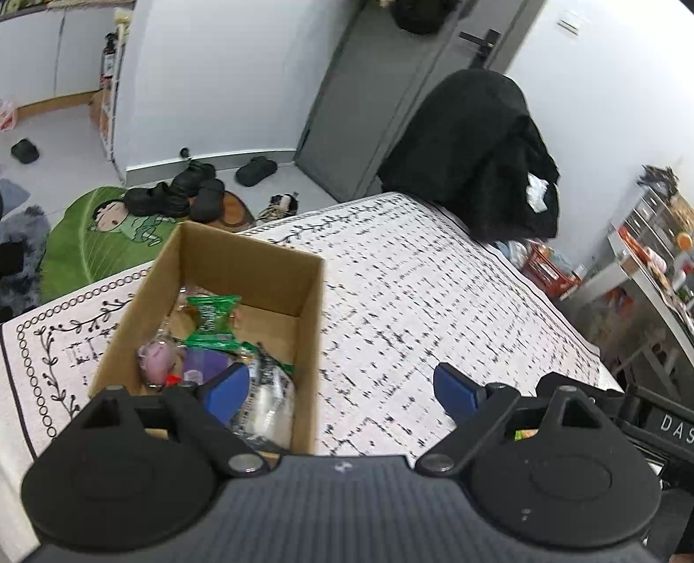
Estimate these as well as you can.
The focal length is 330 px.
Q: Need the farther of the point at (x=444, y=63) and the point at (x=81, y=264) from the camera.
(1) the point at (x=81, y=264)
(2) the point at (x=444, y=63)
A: (2)
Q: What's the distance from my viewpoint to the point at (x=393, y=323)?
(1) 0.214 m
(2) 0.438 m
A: (2)
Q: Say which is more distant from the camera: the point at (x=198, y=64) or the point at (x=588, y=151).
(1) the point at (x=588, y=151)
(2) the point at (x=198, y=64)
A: (2)
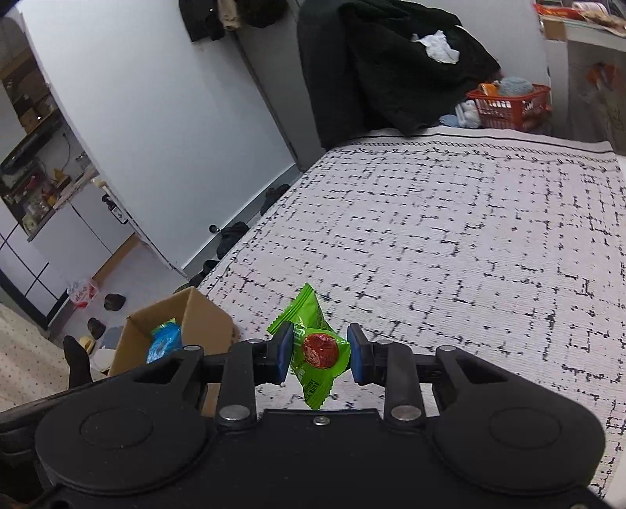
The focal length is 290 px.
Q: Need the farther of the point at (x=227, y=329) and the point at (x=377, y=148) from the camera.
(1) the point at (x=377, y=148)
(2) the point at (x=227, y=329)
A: (1)
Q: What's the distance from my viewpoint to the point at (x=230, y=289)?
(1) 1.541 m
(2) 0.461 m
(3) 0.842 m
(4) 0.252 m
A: (2)
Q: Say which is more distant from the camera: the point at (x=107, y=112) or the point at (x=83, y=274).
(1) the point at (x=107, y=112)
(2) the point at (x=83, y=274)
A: (2)
